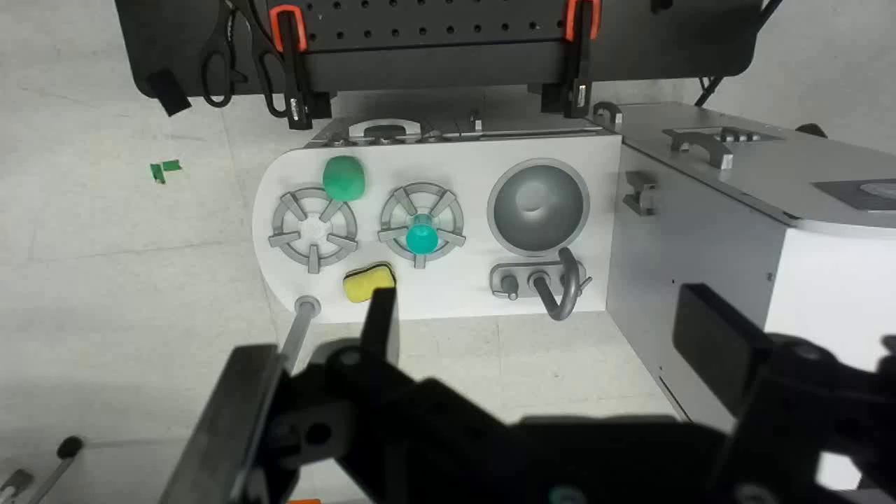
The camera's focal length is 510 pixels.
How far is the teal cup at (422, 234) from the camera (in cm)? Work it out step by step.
True span ≈ 6.6 cm
Opposite edges: (422, 213), (422, 255)
Span in pixels = 255 - 213 = 42 px
Distance from the camera = focal length · true span / span in pixels = 510 · 6.6 / 42 = 80.1 cm
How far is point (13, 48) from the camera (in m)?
1.125
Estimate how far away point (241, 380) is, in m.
0.106
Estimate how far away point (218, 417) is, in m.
0.097
